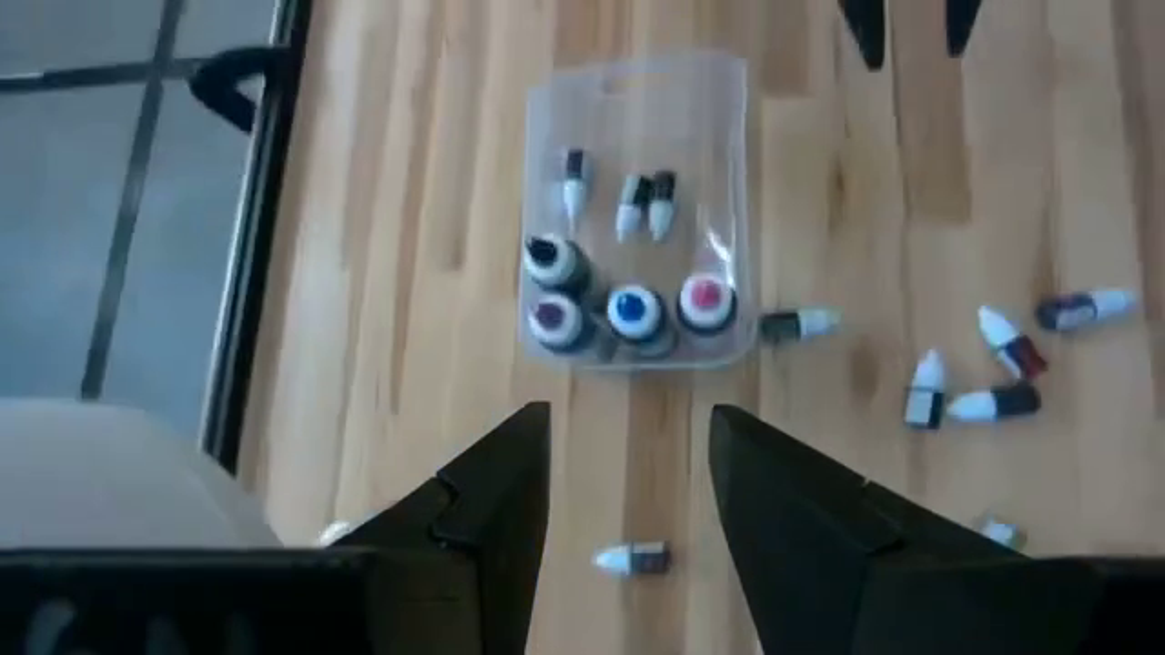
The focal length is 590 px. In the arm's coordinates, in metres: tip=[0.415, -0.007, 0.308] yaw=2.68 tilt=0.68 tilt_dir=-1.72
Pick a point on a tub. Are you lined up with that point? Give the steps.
Tub: at (636, 201)
Going straight down, the gripper lands at: (714, 487)
Gap right in the image ≈ -0.042 m
Gap up in the image ≈ 0.199 m
Image right, in the arm's axes = (cos(yaw), sin(yaw)) = (cos(2.68), sin(2.68)) = (-0.895, 0.445)
Image up, in the arm's axes = (-sin(yaw), cos(yaw)) = (-0.445, -0.895)
Move = gap right * image right + gap up * image up = -0.042 * (-0.895, 0.445) + 0.199 * (-0.445, -0.895) = (-0.051, -0.197) m
Goal = tip + move = (0.415, -0.007) + (-0.051, -0.197) = (0.364, -0.204) m
Distance to move = sqrt((-0.051)^2 + (-0.197)^2) = 0.203 m
Lined up (within 0.02 m)? 0.203 >= 0.02, so no
